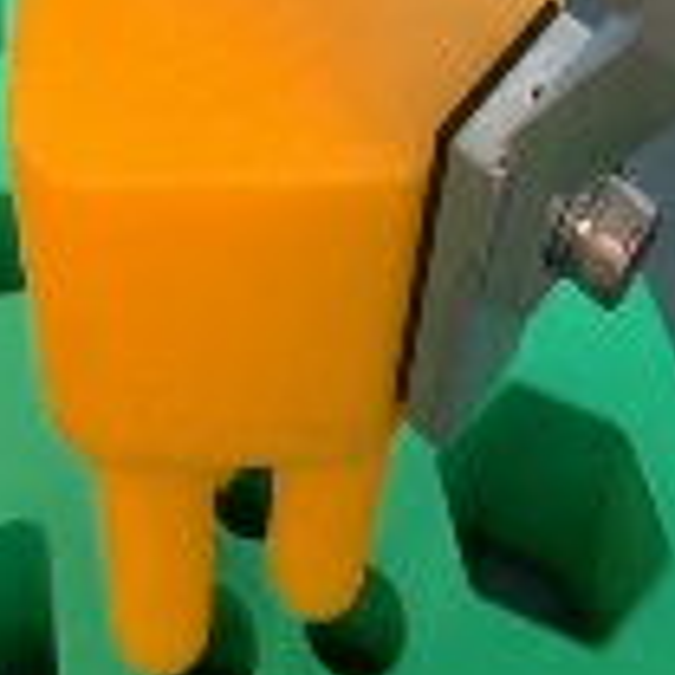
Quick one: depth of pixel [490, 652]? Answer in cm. Roughly 21.4 cm
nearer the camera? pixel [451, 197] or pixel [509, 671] Pixel [451, 197]
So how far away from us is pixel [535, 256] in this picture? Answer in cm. Roughly 11.3 cm
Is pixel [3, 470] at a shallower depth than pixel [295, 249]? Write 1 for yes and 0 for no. 0
